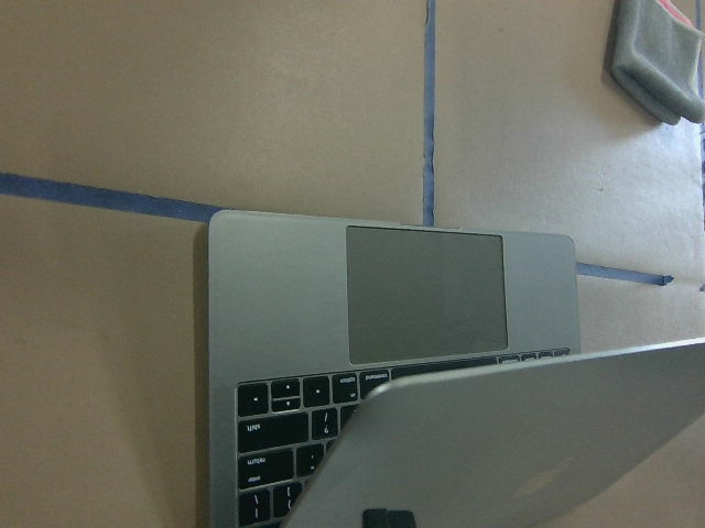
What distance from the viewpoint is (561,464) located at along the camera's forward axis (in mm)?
268

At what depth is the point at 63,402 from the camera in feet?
0.775

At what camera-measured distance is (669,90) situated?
1.632ft

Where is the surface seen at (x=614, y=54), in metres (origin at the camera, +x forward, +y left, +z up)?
(0.484, -0.247, 0.202)

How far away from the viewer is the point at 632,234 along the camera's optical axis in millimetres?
488

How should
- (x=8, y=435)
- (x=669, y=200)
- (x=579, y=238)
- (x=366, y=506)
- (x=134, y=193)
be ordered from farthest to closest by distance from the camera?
(x=669, y=200)
(x=579, y=238)
(x=134, y=193)
(x=8, y=435)
(x=366, y=506)

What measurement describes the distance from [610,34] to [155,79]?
1.444 ft

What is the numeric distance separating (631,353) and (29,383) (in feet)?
0.845

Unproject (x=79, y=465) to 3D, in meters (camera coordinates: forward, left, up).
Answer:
(0.237, 0.127, -0.093)

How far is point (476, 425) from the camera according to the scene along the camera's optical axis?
0.181 metres

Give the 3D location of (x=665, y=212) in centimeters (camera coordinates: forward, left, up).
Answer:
(52.3, -32.0, 5.6)

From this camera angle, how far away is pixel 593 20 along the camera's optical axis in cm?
48.4

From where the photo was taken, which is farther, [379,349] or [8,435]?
[379,349]

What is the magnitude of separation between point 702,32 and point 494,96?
0.337 metres

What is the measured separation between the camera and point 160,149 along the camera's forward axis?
0.268 meters

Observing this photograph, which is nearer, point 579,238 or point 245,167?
point 245,167

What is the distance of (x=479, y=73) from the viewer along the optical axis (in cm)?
39.8

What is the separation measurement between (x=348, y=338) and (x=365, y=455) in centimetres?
14.5

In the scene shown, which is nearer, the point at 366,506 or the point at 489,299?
the point at 366,506

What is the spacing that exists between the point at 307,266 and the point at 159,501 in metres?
0.143

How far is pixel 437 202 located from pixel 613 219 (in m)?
0.210

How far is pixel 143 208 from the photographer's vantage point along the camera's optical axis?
0.260 m

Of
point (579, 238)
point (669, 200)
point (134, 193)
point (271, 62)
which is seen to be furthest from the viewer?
point (669, 200)
